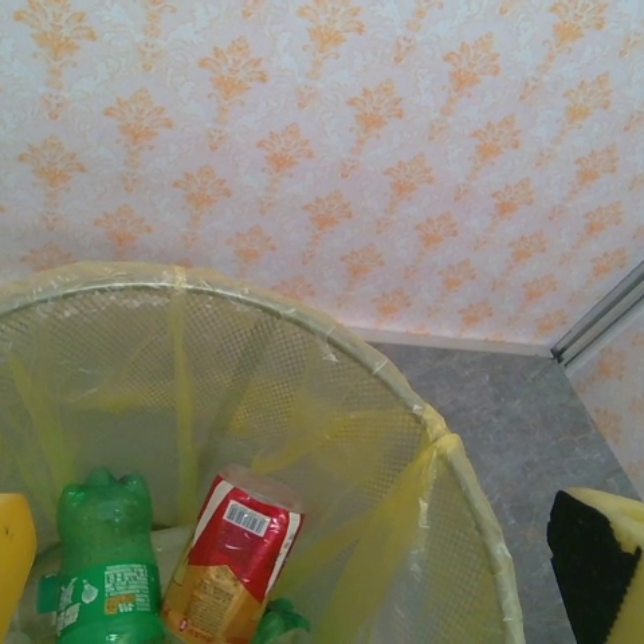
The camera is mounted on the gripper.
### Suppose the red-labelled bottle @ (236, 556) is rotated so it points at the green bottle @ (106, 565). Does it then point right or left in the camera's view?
left

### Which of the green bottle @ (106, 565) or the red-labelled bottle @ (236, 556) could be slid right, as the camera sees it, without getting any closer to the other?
the red-labelled bottle

